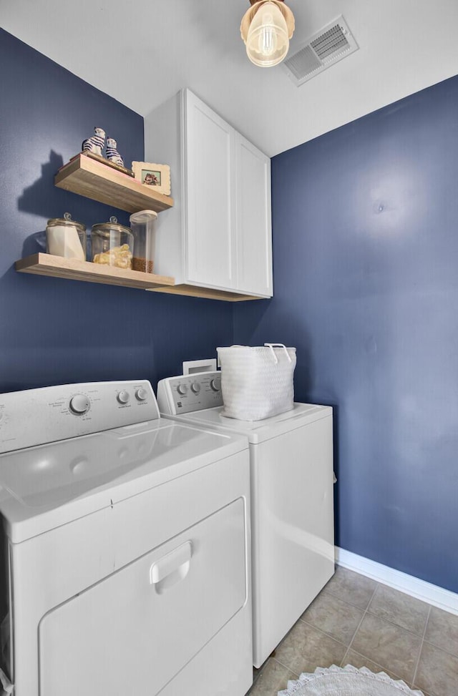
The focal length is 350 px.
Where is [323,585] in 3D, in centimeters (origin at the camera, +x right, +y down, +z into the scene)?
(48, 120, 177)

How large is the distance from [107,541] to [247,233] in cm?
170

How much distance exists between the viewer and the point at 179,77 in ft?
5.23

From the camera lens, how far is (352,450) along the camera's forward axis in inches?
75.9

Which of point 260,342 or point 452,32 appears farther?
point 260,342

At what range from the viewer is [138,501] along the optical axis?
863mm

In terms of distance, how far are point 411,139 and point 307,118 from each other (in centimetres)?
54

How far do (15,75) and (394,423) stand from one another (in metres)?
2.26

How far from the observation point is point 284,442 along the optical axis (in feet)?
4.68

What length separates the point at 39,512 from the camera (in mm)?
708

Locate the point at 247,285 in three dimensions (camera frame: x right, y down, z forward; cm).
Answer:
(10, -36, 203)

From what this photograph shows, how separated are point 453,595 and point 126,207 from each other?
2.38m

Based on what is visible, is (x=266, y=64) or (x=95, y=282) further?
(x=95, y=282)

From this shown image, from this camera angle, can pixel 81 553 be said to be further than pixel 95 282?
No

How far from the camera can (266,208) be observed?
2217mm

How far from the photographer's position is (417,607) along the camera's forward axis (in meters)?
1.65

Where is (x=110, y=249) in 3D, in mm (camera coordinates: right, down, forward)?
(-503, -419, 1497)

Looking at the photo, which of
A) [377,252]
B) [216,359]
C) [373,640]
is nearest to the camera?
[373,640]

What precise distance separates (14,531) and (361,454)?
1.68m

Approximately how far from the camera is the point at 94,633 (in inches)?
30.3

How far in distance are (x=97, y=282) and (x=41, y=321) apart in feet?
1.03

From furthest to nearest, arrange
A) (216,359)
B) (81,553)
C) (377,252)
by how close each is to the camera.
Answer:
(216,359)
(377,252)
(81,553)

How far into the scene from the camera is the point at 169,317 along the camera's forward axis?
1994 millimetres
